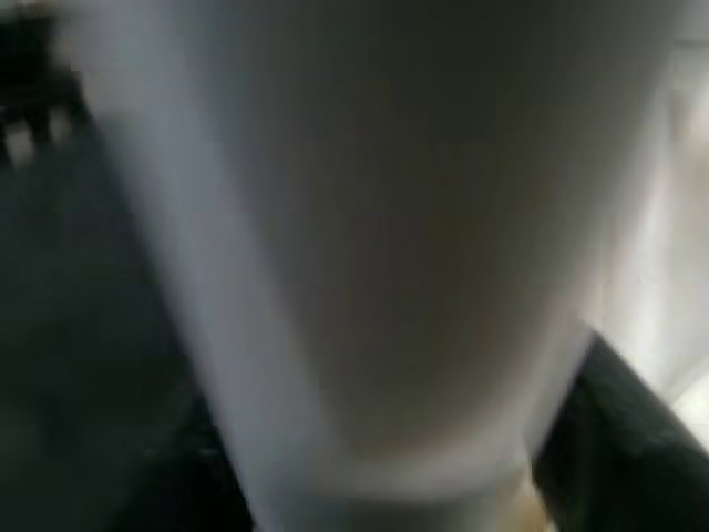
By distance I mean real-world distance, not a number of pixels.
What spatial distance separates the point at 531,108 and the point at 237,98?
4.3 centimetres

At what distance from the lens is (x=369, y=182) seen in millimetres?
61

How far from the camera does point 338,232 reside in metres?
0.063

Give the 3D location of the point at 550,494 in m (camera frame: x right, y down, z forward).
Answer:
(0.031, 0.037, 0.070)

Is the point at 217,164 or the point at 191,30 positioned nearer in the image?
the point at 217,164

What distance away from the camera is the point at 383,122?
0.184 feet

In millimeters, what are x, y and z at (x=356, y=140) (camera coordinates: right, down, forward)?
(0, -16, 60)

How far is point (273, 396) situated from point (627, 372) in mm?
54

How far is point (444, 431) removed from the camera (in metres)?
0.063

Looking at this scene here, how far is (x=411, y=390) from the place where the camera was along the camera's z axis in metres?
0.061

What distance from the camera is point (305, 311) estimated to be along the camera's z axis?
64mm

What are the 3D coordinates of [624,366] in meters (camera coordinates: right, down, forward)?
(0.043, 0.017, 0.071)

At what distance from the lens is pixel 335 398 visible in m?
0.064

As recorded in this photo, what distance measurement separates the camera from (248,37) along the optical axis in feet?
0.146

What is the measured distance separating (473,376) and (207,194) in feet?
0.153

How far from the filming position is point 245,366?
60 mm

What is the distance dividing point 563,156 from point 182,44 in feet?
0.238

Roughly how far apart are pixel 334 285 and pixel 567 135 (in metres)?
0.051

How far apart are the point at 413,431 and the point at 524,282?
0.029m
